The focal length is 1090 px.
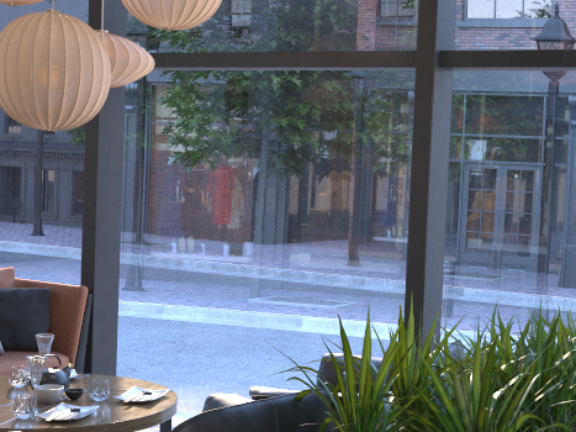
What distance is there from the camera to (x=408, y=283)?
16.9ft

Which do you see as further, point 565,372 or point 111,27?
point 111,27

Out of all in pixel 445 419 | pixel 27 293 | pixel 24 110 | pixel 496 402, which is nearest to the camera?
pixel 445 419

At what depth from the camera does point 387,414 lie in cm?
317

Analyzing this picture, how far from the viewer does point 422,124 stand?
5103 mm

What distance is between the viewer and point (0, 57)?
14.5 feet

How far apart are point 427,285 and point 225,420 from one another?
6.71 feet

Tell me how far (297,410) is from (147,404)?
4.58 ft

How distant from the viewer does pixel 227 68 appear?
5.87 meters

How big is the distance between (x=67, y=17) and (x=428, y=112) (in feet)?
5.45

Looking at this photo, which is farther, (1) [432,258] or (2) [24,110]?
(1) [432,258]

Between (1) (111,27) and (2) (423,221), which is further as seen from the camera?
(1) (111,27)

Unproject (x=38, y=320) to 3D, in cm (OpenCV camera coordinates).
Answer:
(-134, 57, 614)

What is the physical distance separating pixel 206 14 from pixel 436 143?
123 centimetres

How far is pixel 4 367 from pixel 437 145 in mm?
2495

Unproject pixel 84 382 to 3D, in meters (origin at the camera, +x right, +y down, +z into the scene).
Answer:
(-0.93, 0.77, 5.18)

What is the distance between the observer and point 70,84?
4412 mm

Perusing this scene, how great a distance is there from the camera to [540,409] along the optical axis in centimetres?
355

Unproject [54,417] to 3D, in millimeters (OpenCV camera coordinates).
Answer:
(-896, 784, 4376)

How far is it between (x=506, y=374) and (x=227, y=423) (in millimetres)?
928

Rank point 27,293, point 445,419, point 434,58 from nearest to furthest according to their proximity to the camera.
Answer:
point 445,419 → point 434,58 → point 27,293

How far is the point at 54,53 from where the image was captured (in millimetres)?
4383

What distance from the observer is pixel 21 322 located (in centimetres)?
609
